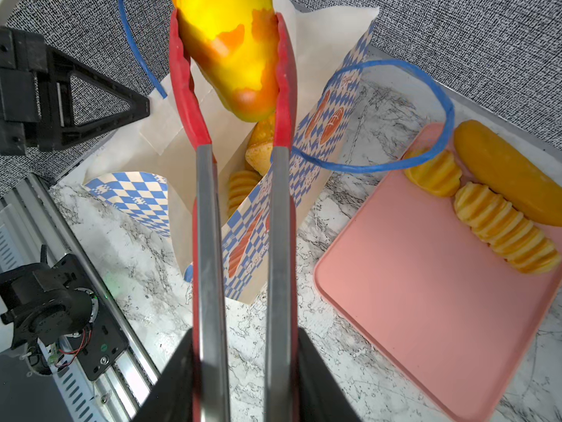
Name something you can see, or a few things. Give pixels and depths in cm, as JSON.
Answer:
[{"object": "pink tray", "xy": [429, 313], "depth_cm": 42.6}]

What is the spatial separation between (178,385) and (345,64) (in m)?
0.257

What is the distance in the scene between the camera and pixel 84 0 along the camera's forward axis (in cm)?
39.6

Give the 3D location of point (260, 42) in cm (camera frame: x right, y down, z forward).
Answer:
(-1.0, -7.6, 12.0)

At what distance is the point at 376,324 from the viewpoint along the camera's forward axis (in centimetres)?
41.9

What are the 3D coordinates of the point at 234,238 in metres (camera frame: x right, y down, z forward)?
(-0.039, 0.021, 0.213)

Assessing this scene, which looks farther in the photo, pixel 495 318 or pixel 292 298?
pixel 495 318

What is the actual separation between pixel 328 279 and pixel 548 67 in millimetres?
484

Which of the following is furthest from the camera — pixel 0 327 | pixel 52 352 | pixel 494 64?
pixel 494 64

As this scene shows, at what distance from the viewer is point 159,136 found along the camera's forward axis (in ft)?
0.780

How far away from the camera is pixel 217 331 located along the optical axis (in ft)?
0.270

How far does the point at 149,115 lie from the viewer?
219 millimetres

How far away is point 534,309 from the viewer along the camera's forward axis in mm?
433

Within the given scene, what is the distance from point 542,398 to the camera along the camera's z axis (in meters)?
0.403

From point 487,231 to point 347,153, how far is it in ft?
0.774

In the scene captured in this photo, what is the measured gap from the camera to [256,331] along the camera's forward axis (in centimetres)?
41.4

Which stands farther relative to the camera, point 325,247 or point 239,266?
point 325,247

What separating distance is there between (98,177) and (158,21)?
19.92 inches
